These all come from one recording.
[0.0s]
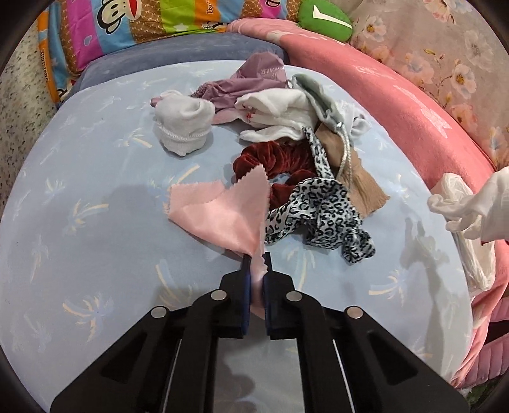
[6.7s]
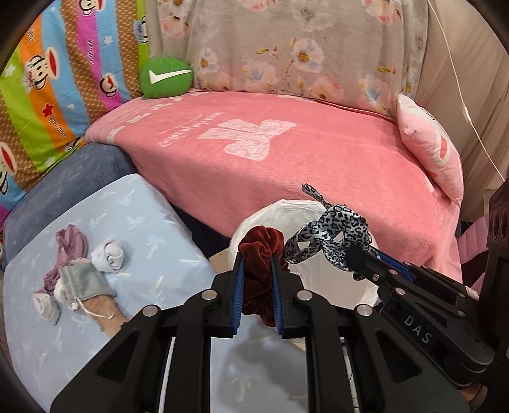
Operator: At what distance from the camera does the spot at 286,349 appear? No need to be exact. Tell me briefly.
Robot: Roughly 0.20 m from the viewpoint.
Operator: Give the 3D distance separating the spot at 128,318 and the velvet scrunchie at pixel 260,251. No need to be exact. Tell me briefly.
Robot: Approximately 0.25 m.
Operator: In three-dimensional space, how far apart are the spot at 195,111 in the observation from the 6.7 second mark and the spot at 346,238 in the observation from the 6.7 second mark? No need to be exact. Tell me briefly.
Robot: Looks like 0.75 m.
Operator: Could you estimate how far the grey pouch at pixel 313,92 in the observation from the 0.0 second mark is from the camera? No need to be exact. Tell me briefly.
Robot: That's 0.14 m.
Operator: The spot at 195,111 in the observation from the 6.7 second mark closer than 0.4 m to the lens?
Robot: no
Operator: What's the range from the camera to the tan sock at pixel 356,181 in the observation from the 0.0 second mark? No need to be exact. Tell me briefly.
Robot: It's roughly 0.15 m from the lens.
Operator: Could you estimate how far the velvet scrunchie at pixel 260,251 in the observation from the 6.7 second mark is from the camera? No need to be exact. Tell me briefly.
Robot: It's 0.11 m away.
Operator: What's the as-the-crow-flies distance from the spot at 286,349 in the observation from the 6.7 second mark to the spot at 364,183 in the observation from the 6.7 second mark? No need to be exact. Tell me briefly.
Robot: Around 0.35 m, point to point.
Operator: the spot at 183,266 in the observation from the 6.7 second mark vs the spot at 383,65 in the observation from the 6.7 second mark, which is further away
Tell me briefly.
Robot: the spot at 383,65 in the observation from the 6.7 second mark
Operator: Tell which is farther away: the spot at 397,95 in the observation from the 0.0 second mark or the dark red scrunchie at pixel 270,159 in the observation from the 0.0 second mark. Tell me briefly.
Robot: The more distant is the spot at 397,95 in the observation from the 0.0 second mark.
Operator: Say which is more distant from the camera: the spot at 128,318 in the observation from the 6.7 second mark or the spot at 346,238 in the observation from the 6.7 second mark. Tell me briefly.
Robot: The spot at 128,318 in the observation from the 6.7 second mark, by depth.
